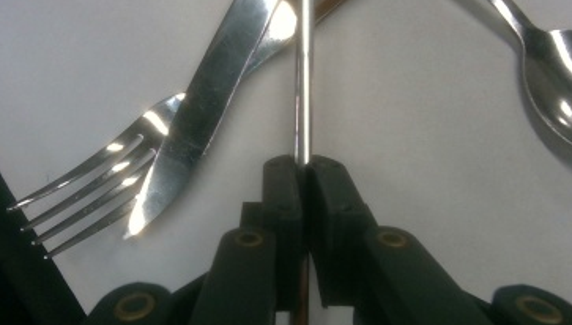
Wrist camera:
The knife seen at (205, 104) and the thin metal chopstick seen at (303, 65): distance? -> The distance is about 3.4 cm.
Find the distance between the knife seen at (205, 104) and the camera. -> Its depth is about 10.7 cm.
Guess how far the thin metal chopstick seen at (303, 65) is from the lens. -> I'd say 11.2 cm.
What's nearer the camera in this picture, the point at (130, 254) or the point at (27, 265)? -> That's the point at (130, 254).
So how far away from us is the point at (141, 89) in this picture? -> The depth is 11.6 cm.
